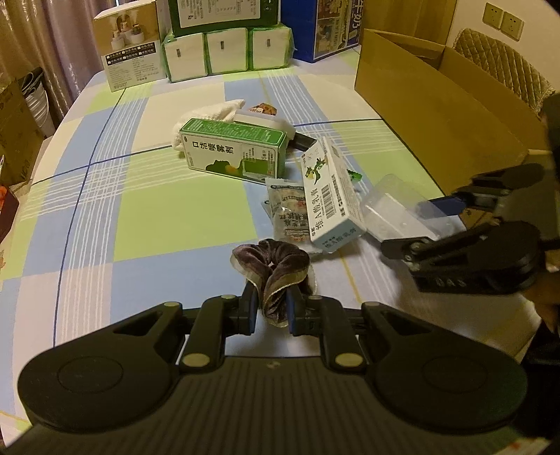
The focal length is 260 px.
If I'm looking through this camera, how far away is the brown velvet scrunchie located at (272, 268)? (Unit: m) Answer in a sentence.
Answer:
It's about 0.153 m away.
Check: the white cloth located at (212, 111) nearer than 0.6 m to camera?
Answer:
yes
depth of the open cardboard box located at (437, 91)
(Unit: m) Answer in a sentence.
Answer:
It's about 0.241 m away.
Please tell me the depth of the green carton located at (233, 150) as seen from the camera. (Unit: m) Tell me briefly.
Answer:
0.259 m or so.
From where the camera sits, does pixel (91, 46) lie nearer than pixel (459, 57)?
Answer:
no
